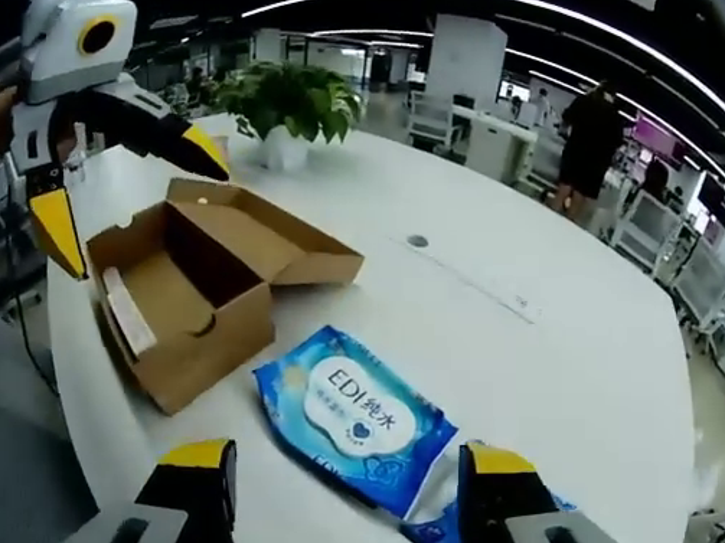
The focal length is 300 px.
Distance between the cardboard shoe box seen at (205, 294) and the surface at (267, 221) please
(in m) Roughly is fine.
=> around 0.17 metres
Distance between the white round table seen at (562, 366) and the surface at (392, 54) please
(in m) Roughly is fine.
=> around 6.27 metres
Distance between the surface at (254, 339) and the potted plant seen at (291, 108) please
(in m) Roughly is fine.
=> around 0.56 metres
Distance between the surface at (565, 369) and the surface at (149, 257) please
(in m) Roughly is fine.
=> around 0.67 metres
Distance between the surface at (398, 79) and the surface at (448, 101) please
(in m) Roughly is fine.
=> around 2.91 metres
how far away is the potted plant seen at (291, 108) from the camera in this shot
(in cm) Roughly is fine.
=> around 63 centimetres
